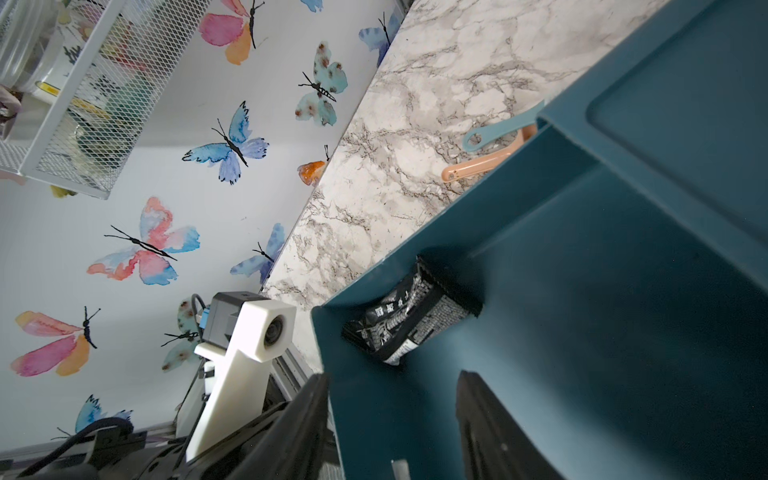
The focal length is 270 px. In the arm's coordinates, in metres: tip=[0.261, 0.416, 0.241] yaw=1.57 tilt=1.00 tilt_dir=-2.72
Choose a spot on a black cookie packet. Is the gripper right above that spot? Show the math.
Black cookie packet: at (428, 304)
Where the gripper would land: (509, 375)
Error right in the picture ~ -0.008 m
Error up in the picture ~ 0.038 m
Picture right, in the arm's axes = (cos(yaw), sin(yaw)) = (cos(1.57), sin(1.57)) = (0.001, 1.000)
Picture up, in the arm's axes = (-sin(yaw), cos(yaw)) = (-1.000, 0.001)
Move = error right * picture right + error up * picture up = -0.008 * (0.001, 1.000) + 0.038 * (-1.000, 0.001) = (-0.038, -0.008) m
Goal = tip + move = (0.261, 0.416) + (-0.038, -0.008) = (0.223, 0.408) m
Length of the move = sqrt((-0.038)**2 + (-0.008)**2) = 0.039 m
Lined up (within 0.02 m)? 0.039 >= 0.02, so no
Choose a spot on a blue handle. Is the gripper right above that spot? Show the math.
Blue handle: at (492, 132)
Where the gripper would land: (509, 375)
Error right in the picture ~ 0.027 m, after correcting for the viewing angle (in raw pixels, the point is left of the landing spot)
Error up in the picture ~ 0.257 m
Picture right, in the arm's axes = (cos(yaw), sin(yaw)) = (cos(1.57), sin(1.57)) = (0.001, 1.000)
Picture up, in the arm's axes = (-sin(yaw), cos(yaw)) = (-1.000, 0.001)
Move = error right * picture right + error up * picture up = 0.027 * (0.001, 1.000) + 0.257 * (-1.000, 0.001) = (-0.257, 0.027) m
Goal = tip + move = (0.261, 0.416) + (-0.257, 0.027) = (0.004, 0.443) m
Length of the move = sqrt((-0.257)**2 + 0.027**2) = 0.258 m
Lined up (within 0.02 m)? 0.258 >= 0.02, so no
